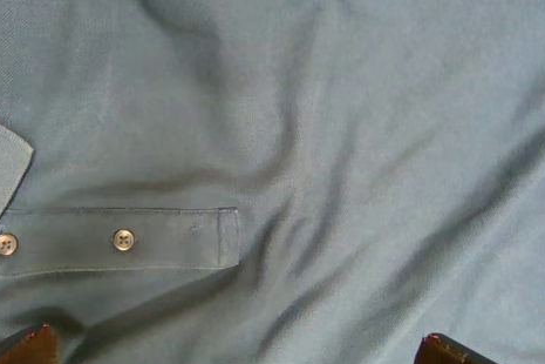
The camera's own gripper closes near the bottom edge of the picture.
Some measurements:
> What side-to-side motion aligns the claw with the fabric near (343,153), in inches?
right by 2.6
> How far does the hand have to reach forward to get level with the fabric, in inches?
6.4
